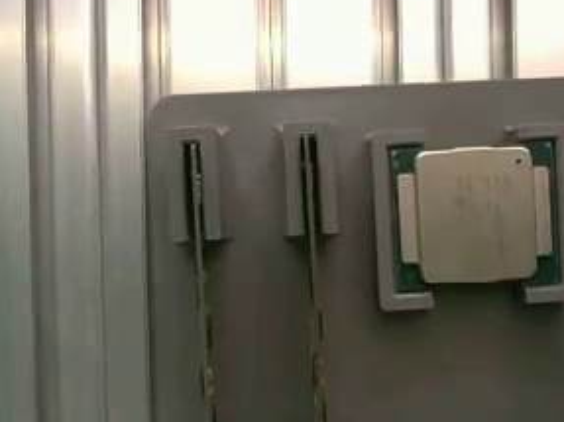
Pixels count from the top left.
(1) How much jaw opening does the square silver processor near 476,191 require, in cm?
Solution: 3.8 centimetres
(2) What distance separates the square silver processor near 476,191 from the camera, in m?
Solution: 0.247 metres
